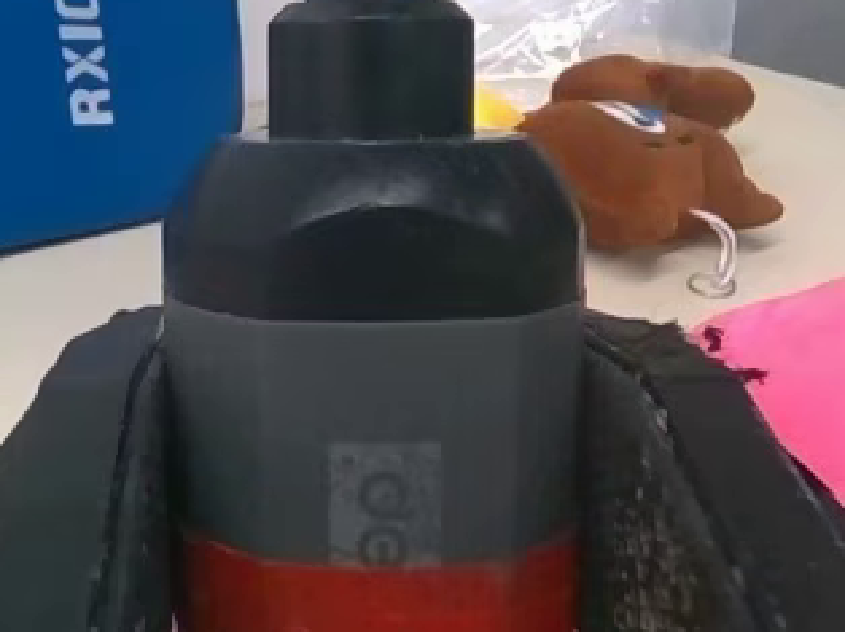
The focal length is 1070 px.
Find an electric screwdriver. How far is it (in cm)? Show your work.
Position in the image: (372, 313)
Endpoints: (162, 340), (579, 340)
Span in the image = 579 - 162 = 417 px
True span ~ 3.1 cm
Distance = focal length * true span / span in the image = 1070 * 3.1 / 417 = 8.0 cm
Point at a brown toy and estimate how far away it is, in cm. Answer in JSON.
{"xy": [631, 130], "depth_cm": 42.3}
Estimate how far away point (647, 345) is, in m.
0.080
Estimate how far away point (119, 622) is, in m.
0.060
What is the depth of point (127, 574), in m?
0.063
